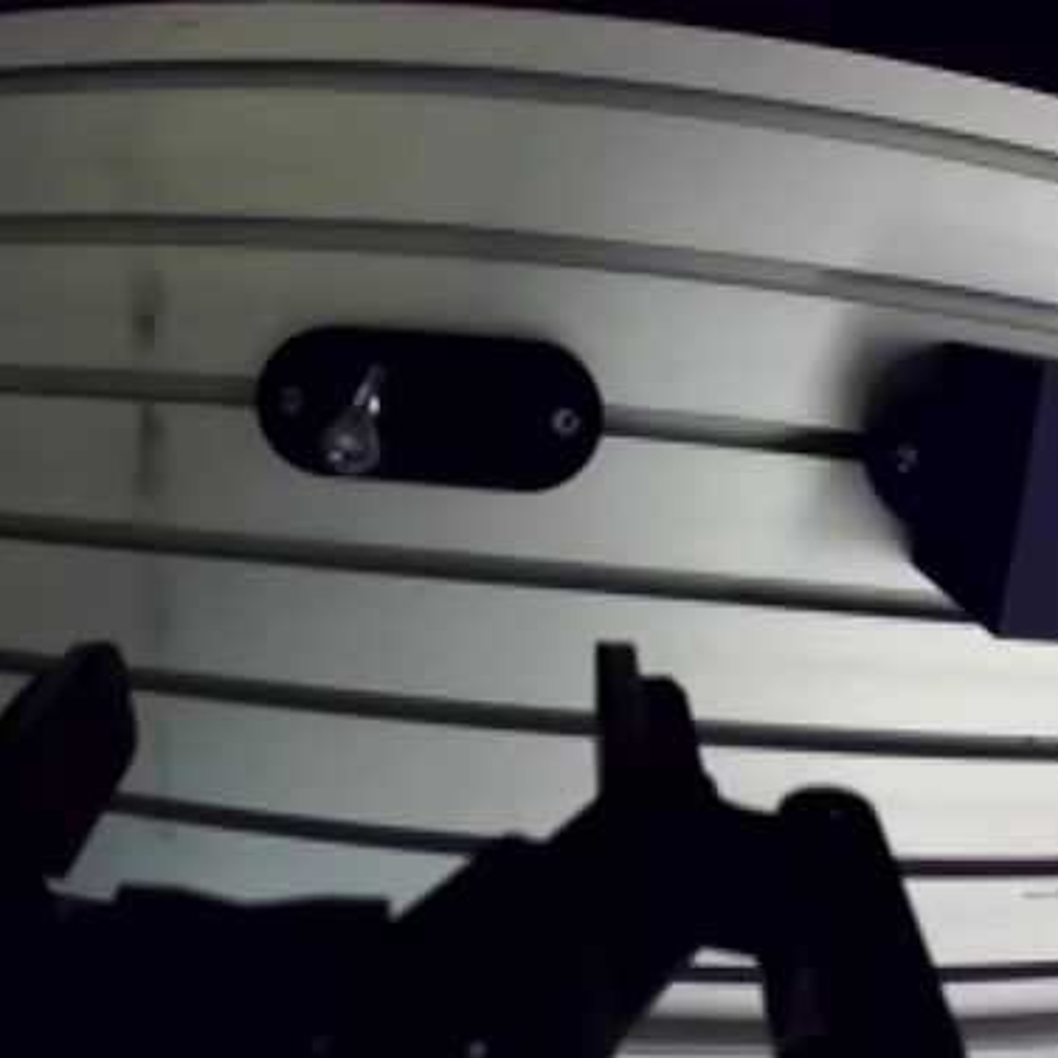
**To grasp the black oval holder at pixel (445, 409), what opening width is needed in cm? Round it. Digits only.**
4

